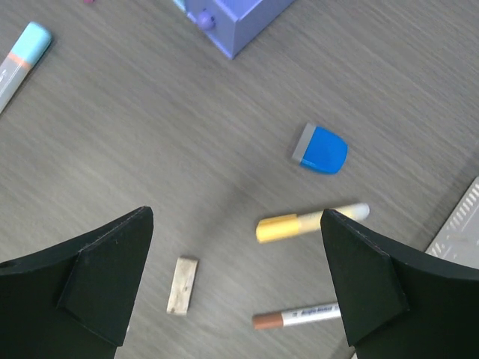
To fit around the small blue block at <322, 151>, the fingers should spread 5.1cm.
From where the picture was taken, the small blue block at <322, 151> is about 29.9cm away.
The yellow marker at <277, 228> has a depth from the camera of 29.2cm.
